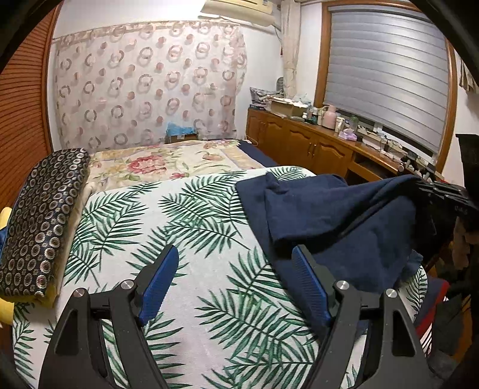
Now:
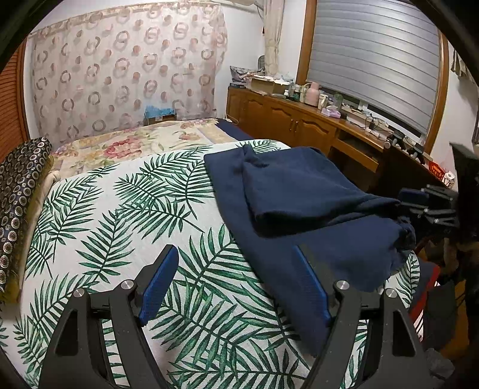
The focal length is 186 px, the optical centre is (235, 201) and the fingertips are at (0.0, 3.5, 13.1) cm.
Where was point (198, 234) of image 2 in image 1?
[245, 251]
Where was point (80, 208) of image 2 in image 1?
[125, 222]
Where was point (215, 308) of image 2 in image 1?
[264, 311]
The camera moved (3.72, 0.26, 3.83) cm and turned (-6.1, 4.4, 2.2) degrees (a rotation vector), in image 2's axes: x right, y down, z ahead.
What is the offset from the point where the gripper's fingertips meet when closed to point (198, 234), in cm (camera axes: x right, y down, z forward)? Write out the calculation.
Same point in image 1: (245, 251)
Lens distortion: small
Without the rotation = (245, 251) rotated by (6.1, -4.4, -2.2) degrees = (232, 230)
Shift in x = 232 − 198 = 34 px
Pixels from centre = 232 − 235 = -3 px
Depth = (focal length × move right − pixels from centre × move ahead) ÷ shift = (186 × 3.72 − (-3) × 3.83) ÷ 34 = (691.92 − (-11.49)) ÷ 34 = 703.41 ÷ 34 = 20.7 cm
Right of the camera = (x − centre x) × depth ÷ focal length = (198 − 235) × 20.7 ÷ 186 = -4.1 cm
Down from the camera = (y − centre y) × depth ÷ focal length = (234 − 201) × 20.7 ÷ 186 = 3.7 cm
From the fingertips = (right, down, depth) − fingertips = (-4.1, 3.7, 20.7) − (0.0, 3.5, 13.1) = (-4.1, 0.2, 7.6) cm
Is that point where the fingertips would close? no
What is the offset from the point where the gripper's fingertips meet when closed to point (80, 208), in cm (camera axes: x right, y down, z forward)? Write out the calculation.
Same point in image 1: (125, 222)
Lens distortion: too large to triangulate
Depth by eye ≈ 19.6 cm
Right of the camera ≈ -22.1 cm
Down from the camera ≈ 1.0 cm
From the fingertips = (right, down, depth) − fingertips = (-22.1, 1.0, 19.6) − (0.0, 3.5, 13.1) = (-22.1, -2.5, 6.5) cm
Is that point where the fingertips would close? no
